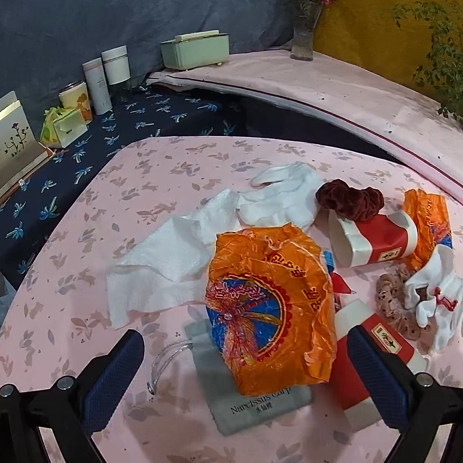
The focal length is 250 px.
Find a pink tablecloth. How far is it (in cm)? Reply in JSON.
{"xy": [170, 458], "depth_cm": 13.6}
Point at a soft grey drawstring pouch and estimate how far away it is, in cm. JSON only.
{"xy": [263, 406], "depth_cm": 16.0}
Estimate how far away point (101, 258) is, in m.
0.250
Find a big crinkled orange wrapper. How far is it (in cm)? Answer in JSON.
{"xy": [271, 305], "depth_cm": 17.1}
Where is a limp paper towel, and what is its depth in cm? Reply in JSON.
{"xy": [170, 260], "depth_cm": 23.2}
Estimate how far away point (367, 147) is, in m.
0.383
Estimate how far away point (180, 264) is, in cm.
23.1
